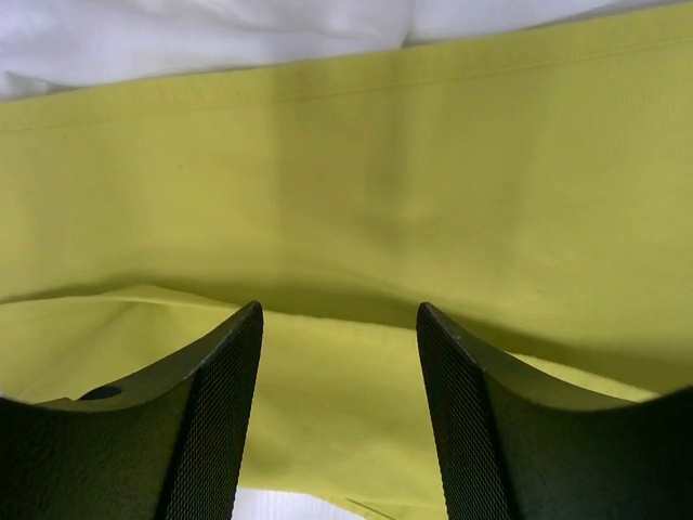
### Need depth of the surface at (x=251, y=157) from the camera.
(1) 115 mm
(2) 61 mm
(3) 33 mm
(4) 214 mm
4

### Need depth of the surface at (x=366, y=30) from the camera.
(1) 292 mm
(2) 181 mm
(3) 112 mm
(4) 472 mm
2

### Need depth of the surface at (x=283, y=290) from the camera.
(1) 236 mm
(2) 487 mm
1

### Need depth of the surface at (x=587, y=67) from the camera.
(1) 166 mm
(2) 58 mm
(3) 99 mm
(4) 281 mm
1

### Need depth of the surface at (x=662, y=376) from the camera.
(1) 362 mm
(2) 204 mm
2

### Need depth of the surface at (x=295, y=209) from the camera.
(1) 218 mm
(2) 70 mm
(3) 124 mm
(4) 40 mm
1

